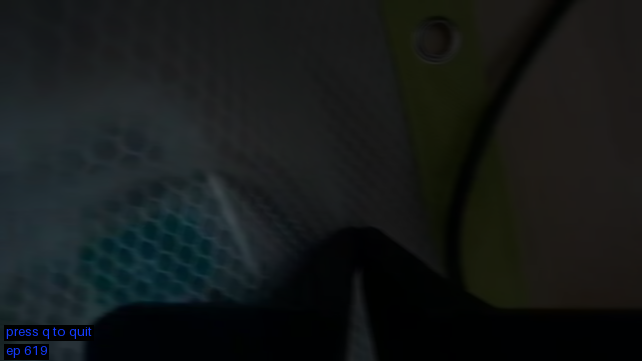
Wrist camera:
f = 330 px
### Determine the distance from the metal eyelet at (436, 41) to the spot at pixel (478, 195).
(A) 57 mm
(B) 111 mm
A

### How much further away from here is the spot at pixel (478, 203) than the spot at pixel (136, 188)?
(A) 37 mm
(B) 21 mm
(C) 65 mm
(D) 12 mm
A

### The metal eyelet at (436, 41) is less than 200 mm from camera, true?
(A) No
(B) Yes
B

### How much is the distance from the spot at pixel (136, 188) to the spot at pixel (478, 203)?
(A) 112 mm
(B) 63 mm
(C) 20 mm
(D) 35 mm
A

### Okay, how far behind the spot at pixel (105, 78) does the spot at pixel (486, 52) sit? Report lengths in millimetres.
33 mm

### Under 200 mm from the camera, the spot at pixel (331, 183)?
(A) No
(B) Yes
B

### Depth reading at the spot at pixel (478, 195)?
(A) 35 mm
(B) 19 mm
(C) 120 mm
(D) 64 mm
C

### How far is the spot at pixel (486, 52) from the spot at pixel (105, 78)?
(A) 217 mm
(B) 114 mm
B

